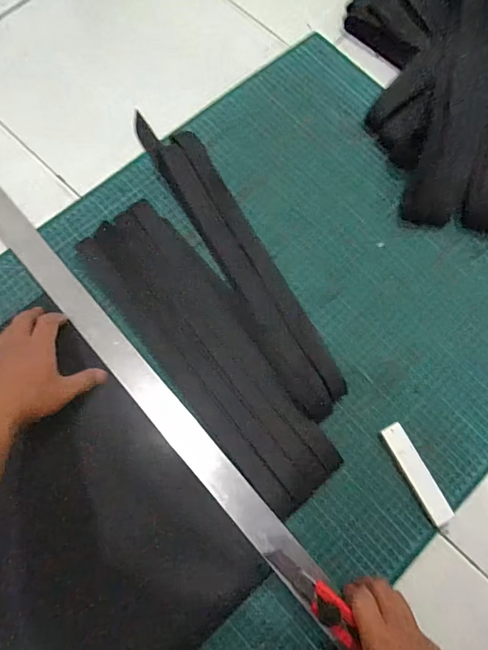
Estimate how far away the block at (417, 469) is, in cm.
47.0
